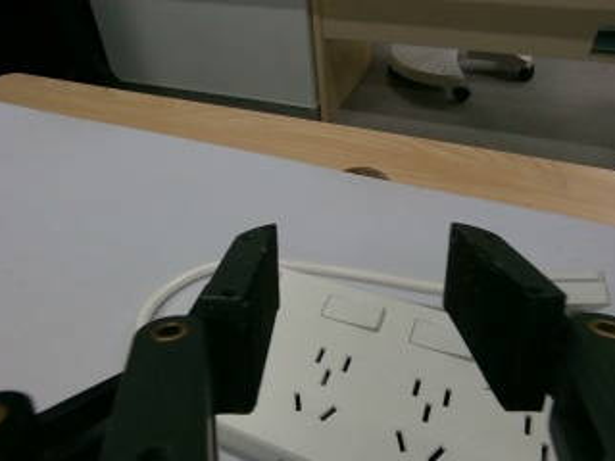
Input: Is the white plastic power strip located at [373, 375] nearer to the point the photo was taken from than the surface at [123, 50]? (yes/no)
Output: yes
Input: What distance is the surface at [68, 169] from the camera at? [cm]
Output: 36.2 cm
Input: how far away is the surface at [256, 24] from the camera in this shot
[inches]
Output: 53.8 in
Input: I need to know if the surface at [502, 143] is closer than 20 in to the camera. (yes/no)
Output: no
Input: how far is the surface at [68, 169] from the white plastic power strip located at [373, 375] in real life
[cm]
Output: 31.7 cm
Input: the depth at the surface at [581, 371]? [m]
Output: 0.060 m
